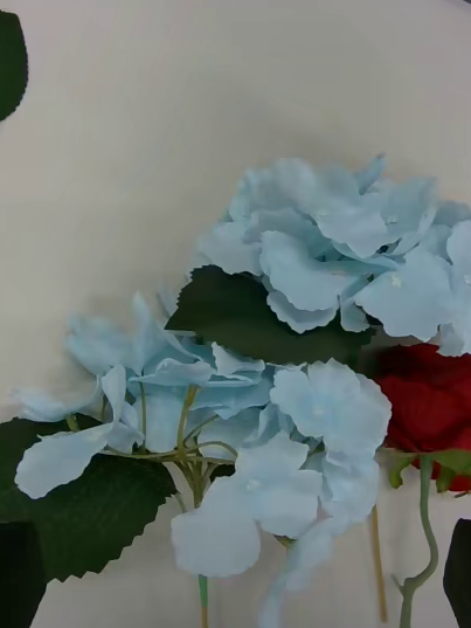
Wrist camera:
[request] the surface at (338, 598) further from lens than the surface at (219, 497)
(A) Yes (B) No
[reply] A
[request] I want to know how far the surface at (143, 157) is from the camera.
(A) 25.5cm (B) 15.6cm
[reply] A
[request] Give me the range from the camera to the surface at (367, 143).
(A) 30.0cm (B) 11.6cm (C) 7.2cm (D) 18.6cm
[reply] A
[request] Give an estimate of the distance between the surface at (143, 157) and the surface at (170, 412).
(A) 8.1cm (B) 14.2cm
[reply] B
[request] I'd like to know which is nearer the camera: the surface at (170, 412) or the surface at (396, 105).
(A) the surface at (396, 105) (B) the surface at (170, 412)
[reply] B
